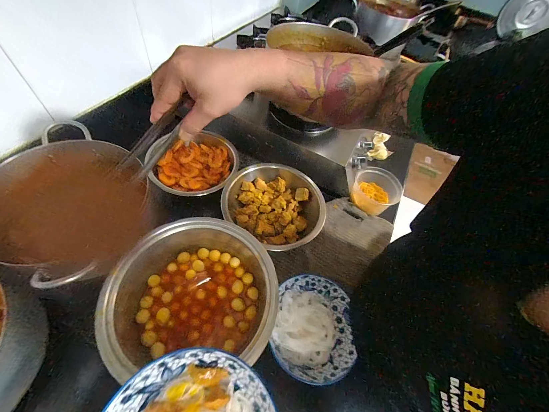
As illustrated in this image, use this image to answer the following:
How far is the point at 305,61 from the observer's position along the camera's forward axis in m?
0.286

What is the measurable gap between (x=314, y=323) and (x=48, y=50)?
98.9 cm

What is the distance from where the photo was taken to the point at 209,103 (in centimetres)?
27.0

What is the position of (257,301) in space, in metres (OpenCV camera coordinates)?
(-0.035, 0.192, 0.482)

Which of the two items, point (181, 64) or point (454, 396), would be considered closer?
point (454, 396)

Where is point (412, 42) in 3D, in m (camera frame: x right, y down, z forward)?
(0.751, -0.886, 1.300)

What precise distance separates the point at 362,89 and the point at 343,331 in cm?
42.9

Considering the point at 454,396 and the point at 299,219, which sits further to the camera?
the point at 299,219

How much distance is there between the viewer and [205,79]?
25.7 cm

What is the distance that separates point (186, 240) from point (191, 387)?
29.5cm

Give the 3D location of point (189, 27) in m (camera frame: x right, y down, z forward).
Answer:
(-0.383, -0.799, 1.075)

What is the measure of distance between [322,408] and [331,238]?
34.3 cm

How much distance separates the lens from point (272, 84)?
279 millimetres

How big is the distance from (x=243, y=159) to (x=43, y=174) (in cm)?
46.6

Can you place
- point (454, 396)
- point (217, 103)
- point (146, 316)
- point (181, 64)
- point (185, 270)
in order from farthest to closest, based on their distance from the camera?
point (185, 270)
point (146, 316)
point (217, 103)
point (181, 64)
point (454, 396)

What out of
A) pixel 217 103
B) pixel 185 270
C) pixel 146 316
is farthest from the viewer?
pixel 185 270

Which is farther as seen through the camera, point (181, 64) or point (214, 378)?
point (214, 378)

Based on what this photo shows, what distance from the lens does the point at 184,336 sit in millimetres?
433

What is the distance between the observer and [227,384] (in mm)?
283

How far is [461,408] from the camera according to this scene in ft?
0.571

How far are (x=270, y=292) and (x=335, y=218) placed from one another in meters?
0.312

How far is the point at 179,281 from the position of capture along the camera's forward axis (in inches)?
18.99

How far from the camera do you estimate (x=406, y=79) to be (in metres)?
0.293
